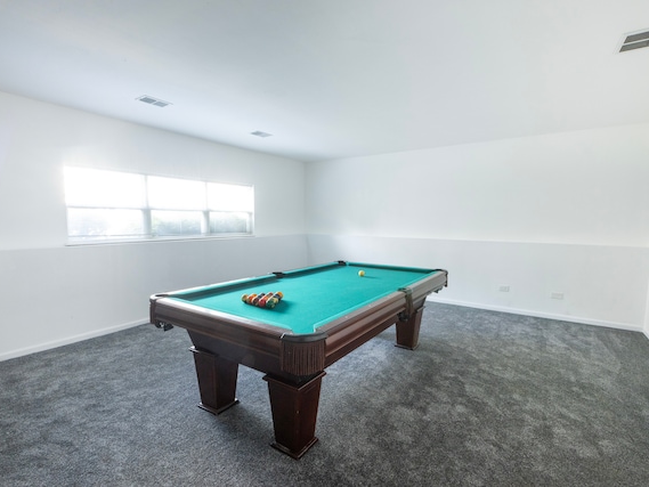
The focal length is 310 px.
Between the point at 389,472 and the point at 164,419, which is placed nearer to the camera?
the point at 389,472

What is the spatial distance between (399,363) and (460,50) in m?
2.51

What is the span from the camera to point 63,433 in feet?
6.13

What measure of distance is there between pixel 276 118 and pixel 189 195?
1.82m

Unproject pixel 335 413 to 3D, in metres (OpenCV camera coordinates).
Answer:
(0.08, 1.14, 2.09)

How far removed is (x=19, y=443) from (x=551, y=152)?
19.0 ft

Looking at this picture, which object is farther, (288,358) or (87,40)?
(87,40)

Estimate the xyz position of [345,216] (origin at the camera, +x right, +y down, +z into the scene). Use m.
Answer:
(0.39, -0.53, 5.99)

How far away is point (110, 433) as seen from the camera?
187 cm

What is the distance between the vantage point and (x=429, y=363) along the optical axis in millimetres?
2853

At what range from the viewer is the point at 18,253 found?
9.55ft

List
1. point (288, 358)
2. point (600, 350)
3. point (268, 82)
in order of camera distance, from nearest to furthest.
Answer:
point (288, 358) → point (268, 82) → point (600, 350)

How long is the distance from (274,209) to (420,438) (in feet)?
15.0

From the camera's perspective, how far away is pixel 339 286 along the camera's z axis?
2.68m

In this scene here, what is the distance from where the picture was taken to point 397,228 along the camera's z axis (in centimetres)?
540

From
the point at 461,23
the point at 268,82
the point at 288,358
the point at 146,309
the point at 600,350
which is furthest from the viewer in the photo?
the point at 146,309

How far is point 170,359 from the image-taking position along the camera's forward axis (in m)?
2.88

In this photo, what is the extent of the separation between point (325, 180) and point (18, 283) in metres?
4.65

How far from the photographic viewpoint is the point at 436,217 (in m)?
5.02

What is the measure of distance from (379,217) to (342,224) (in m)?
0.77

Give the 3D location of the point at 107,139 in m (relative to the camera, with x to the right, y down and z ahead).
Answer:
(-2.46, -1.18, 3.52)

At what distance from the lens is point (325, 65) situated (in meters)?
2.31

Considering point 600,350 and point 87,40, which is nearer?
point 87,40
